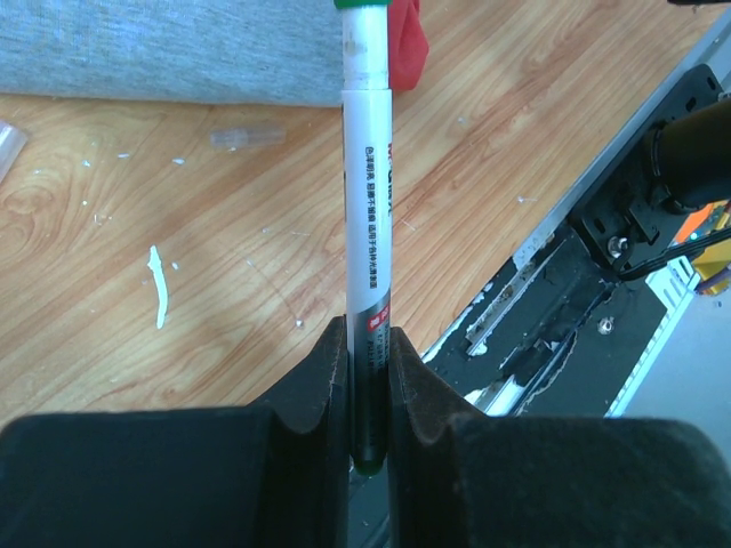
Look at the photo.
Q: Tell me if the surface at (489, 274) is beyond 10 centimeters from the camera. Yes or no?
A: Yes.
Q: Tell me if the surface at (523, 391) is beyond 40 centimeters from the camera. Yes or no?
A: No.
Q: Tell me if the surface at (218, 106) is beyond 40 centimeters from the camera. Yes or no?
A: No.
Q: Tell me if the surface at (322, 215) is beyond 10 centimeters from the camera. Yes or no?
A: Yes.
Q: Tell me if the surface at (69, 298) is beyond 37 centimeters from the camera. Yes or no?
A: No.
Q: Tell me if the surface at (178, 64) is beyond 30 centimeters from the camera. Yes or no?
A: No.
